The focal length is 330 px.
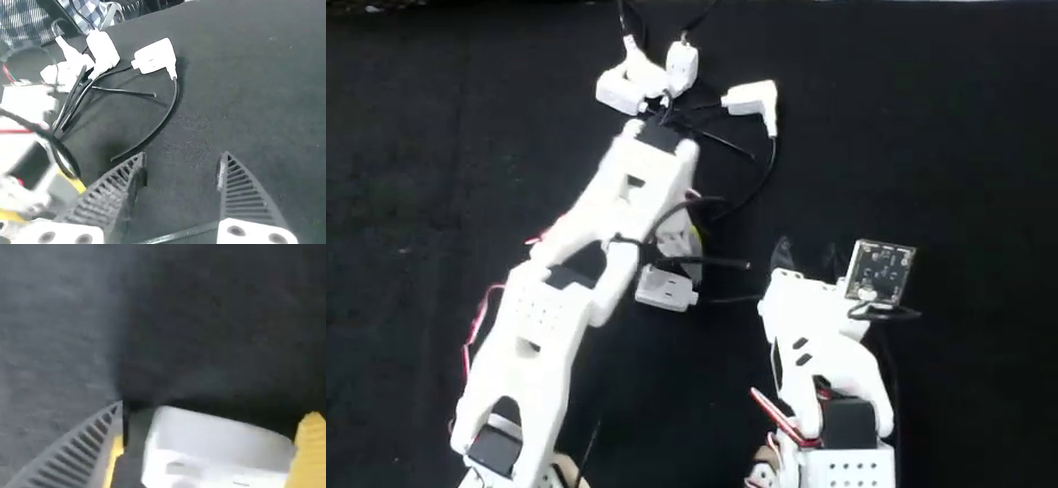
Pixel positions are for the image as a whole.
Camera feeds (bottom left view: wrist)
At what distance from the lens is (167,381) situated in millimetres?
106

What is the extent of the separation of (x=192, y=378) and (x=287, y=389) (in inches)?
1.15

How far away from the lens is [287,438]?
117 millimetres

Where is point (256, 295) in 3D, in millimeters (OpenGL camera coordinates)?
(23, 17, -82)

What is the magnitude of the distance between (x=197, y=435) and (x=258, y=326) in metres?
0.042

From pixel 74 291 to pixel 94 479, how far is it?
0.170ft

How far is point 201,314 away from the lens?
0.286 ft

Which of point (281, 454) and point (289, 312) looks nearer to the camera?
point (289, 312)

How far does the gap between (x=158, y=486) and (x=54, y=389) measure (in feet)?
0.162

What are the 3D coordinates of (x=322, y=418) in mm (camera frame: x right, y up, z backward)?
(50, -17, -108)

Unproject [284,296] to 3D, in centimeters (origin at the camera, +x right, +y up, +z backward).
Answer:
(2.9, 1.7, -8.2)

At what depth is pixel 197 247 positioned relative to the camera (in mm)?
74

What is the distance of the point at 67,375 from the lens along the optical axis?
4.27 inches

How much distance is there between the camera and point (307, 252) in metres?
0.074

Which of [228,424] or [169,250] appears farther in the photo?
[228,424]

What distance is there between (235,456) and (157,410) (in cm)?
3.0

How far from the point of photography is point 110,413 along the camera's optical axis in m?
0.112

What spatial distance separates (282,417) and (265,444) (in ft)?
0.036

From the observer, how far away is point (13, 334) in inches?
3.85

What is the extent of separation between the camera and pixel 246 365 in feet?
0.323
